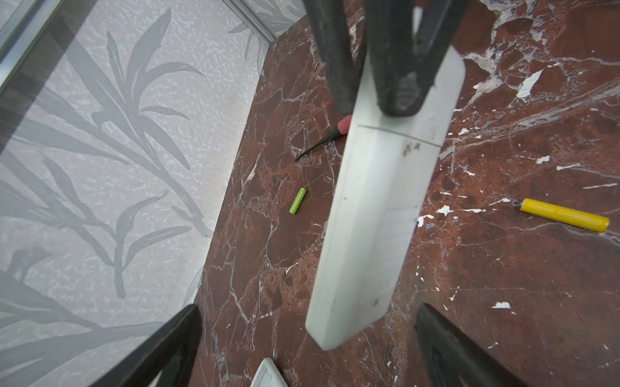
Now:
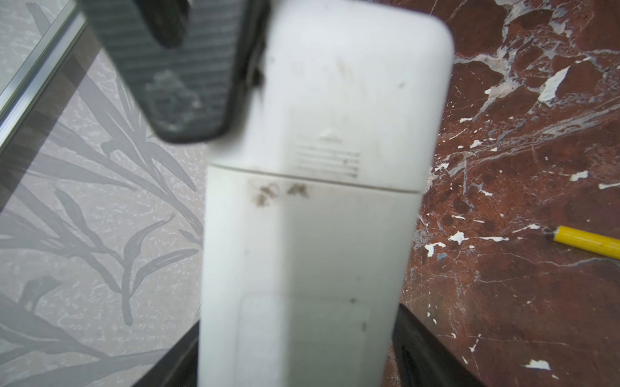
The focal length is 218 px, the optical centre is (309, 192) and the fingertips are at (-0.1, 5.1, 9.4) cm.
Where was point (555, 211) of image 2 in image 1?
[523, 187]
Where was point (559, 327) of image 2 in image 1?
[519, 276]
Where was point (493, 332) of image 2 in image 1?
[469, 284]
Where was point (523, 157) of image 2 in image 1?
[501, 144]
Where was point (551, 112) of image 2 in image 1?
[526, 107]
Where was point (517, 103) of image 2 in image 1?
[499, 98]
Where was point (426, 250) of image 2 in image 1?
[417, 221]
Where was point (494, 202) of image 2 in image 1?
[476, 181]
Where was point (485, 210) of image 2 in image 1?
[468, 187]
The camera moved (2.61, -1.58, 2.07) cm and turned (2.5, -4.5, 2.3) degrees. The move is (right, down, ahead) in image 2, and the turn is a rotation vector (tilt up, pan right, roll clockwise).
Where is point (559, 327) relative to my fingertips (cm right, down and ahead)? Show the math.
Same point in image 1: (519, 276)
Lens distortion: small
Without the rotation = (519, 276) rotated by (-2.5, 4.5, -2.3) degrees = (563, 285)
Disparity in y = 285 - 327 = -42 px
Pixels from centre = 285 - 192 = 93 px
Depth = (focal length * move down - pixels from centre * move ahead) / disparity = (218 * (-1.58) - 93 * 2.07) / (-42) = (-344.44 - 192.51) / (-42) = -536.95 / (-42) = 12.8 cm
Right of the camera ~ 14.7 cm
Down from the camera ~ 7.4 cm
Offset = (right, down, depth) - fingertips = (14.7, 7.4, 12.8) - (-0.1, 5.1, 9.4) = (14.8, 2.3, 3.4) cm
Between the fingers? no
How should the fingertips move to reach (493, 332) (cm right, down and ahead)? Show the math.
Same point in image 1: (469, 284)
Lens distortion: small
Without the rotation = (469, 284) rotated by (-2.5, 4.5, -2.3) degrees = (505, 295)
Disparity in y = 295 - 332 = -37 px
Pixels from centre = 295 - 192 = 103 px
Depth = (focal length * move down - pixels from centre * move ahead) / disparity = (218 * (-1.58) - 103 * 2.07) / (-37) = (-344.44 - 213.21) / (-37) = -557.65 / (-37) = 15.1 cm
Right of the camera ~ 12.8 cm
Down from the camera ~ 9.1 cm
Offset = (right, down, depth) - fingertips = (12.8, 9.1, 15.1) - (-0.1, 5.1, 9.4) = (12.9, 4.0, 5.7) cm
Between the fingers? no
